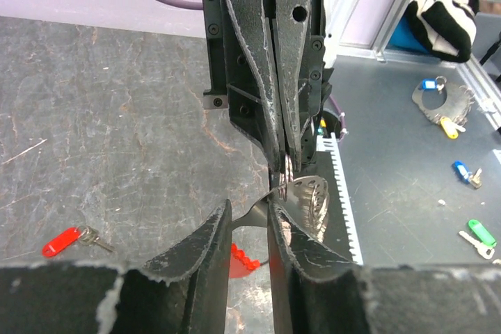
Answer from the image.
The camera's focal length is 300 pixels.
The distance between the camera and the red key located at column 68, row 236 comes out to 398mm.
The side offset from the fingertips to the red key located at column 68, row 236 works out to 243mm left.
